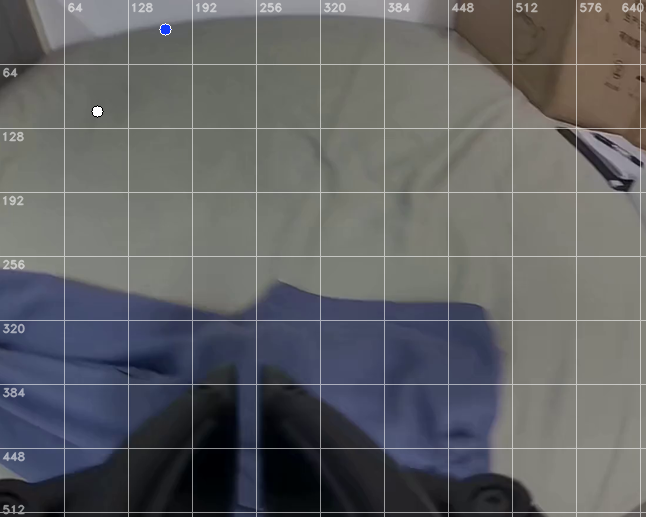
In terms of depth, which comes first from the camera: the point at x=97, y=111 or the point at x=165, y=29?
point at x=97, y=111

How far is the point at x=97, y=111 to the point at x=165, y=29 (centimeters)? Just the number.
58.0

